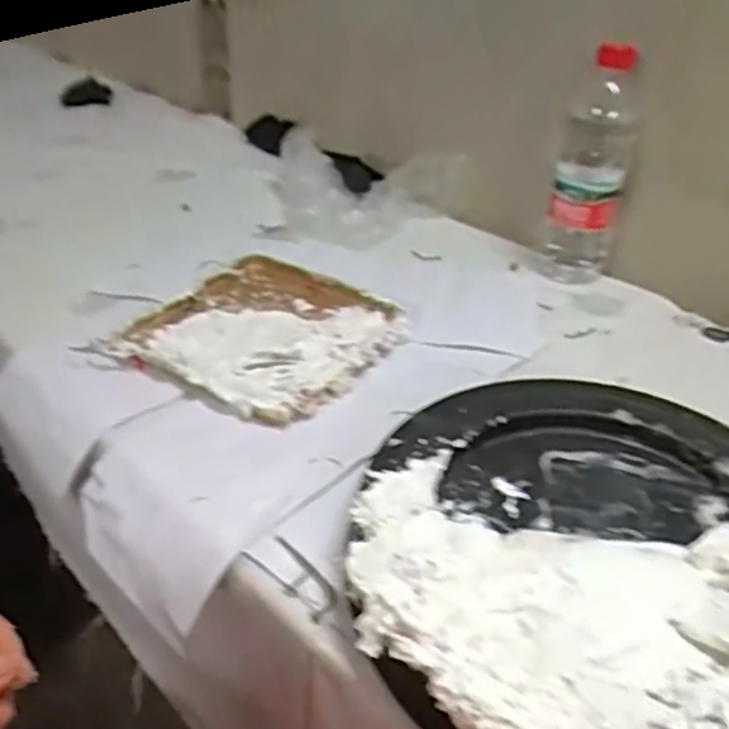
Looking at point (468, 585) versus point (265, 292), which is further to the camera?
point (265, 292)

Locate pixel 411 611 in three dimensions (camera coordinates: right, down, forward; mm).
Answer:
(23, 118, 348)

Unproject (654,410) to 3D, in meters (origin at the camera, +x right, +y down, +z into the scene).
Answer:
(0.197, 0.031, 0.494)

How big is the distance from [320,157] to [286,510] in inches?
21.82

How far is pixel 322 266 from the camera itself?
75.5 cm

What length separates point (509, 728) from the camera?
31.0 centimetres

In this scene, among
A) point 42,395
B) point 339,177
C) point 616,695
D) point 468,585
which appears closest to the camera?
point 616,695

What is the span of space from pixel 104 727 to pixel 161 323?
2.394ft

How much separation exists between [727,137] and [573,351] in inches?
9.61

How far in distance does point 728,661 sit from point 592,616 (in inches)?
2.64

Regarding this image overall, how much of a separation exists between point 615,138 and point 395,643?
54.6 centimetres

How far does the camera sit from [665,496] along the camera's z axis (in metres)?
0.453

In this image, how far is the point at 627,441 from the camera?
488 mm

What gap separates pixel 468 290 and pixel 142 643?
0.476m

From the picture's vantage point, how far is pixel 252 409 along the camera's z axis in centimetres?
53.6

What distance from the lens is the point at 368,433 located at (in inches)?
20.27

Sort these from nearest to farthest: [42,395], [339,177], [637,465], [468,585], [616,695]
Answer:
1. [616,695]
2. [468,585]
3. [637,465]
4. [42,395]
5. [339,177]

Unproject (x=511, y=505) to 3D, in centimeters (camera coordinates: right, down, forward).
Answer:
(9.0, 8.6, 44.3)

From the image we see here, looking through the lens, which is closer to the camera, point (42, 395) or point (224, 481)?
point (224, 481)

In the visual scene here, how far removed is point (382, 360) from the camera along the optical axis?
0.599 metres

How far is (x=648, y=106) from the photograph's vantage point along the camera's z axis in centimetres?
68.2

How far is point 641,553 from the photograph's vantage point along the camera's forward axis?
0.400 meters
